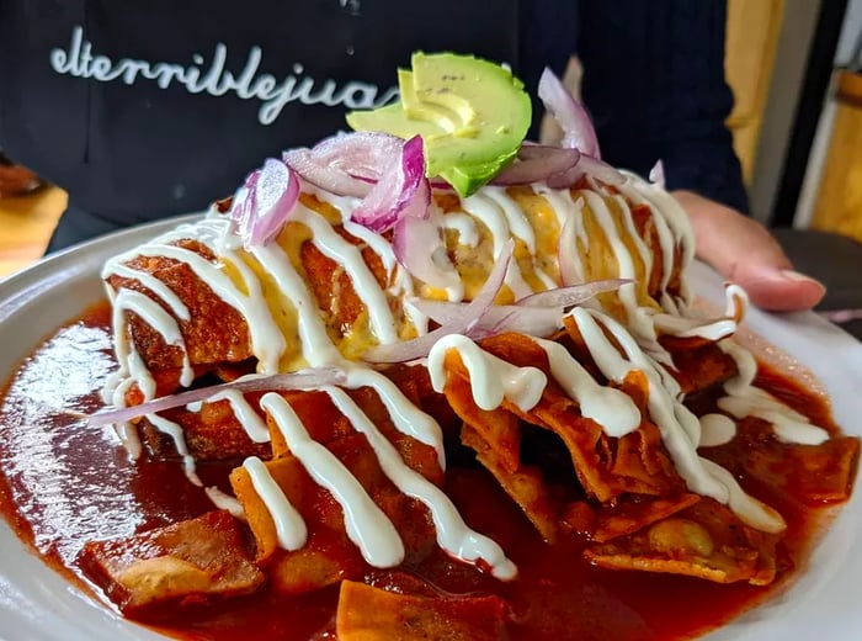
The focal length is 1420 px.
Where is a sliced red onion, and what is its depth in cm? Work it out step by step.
Position in the image: (214, 390)
Opposite edges: (89, 419), (342, 372)
Size in the image = sqrt((342 - 89)**2 + (419 - 372)**2) = 257 px
Real size ~ 7.1 cm
Distance = focal length * real size / size in the image = 1420 * 7.1 / 257 = 39.2 cm
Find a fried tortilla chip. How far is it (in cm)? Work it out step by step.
Position in the image: (329, 518)
Opposite edges: (250, 523), (427, 510)
Size in the image = sqrt((427 - 250)**2 + (523 - 510)**2) = 177 px
Real size ~ 4.6 cm
Distance = focal length * real size / size in the image = 1420 * 4.6 / 177 = 36.9 cm
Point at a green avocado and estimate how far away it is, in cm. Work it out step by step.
Position in the image: (456, 116)
Opposite edges: (350, 114), (525, 133)
Size in the image = sqrt((525 - 350)**2 + (133 - 114)**2) = 176 px
Real size ~ 5.3 cm
Distance = focal length * real size / size in the image = 1420 * 5.3 / 176 = 42.8 cm
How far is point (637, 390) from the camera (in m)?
0.39
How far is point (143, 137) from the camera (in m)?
0.56
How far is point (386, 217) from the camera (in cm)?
40.3
